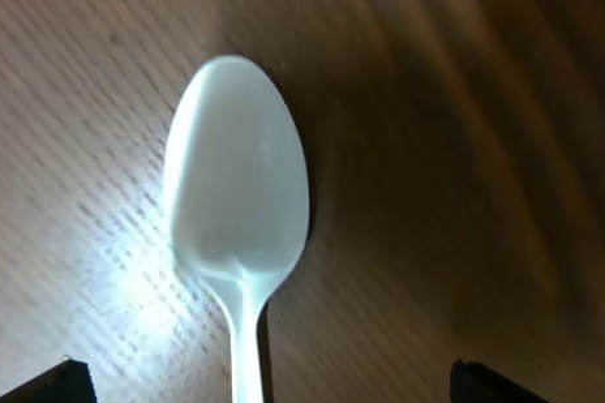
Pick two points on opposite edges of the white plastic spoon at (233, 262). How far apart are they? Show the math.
Real size ≈ 3.4 cm
Endpoints: (176, 262), (296, 262)
Size in the image = 296 − 176 = 120 px
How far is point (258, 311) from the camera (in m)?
0.12
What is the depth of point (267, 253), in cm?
11.6
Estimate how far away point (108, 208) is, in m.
0.12
